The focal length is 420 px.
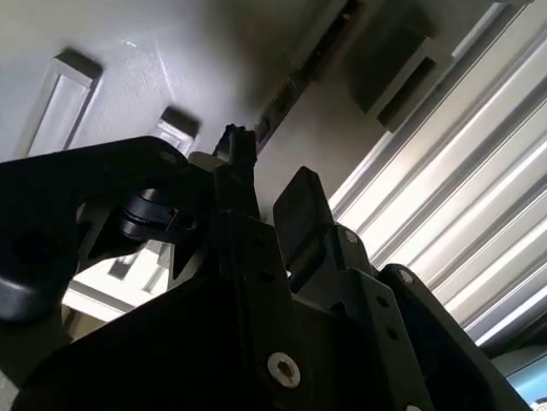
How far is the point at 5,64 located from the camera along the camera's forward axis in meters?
0.164

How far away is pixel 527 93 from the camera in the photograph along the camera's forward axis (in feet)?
0.628

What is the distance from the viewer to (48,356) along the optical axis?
6.0 centimetres

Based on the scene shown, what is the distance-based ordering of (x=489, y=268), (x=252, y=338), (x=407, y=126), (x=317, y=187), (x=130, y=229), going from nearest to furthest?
(x=252, y=338) < (x=130, y=229) < (x=317, y=187) < (x=407, y=126) < (x=489, y=268)

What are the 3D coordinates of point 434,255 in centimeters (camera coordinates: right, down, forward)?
(9.0, 2.8, 23.9)

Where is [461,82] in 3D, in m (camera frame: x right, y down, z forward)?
(0.084, -0.055, 0.187)

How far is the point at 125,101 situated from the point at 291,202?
0.088 metres

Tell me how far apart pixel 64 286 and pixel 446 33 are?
16.9cm

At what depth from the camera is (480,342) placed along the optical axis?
0.277 meters

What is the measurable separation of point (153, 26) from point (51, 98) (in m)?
0.052

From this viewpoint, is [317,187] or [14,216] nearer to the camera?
[14,216]

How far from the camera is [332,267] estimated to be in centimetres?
10.8

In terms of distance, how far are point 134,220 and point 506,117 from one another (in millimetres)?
179

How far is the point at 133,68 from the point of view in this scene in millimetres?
168

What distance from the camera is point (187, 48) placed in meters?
0.165

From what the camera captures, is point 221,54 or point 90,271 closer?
point 221,54

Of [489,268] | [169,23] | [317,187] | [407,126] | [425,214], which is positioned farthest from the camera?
[489,268]

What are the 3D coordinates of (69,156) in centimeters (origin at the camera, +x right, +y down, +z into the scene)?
(-4.4, -1.1, 8.7)

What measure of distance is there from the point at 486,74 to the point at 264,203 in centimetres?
11.6

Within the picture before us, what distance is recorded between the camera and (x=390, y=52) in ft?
0.559

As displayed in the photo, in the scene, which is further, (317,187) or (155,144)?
(317,187)

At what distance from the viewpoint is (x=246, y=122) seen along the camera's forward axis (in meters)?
0.183

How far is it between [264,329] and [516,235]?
21.3 centimetres
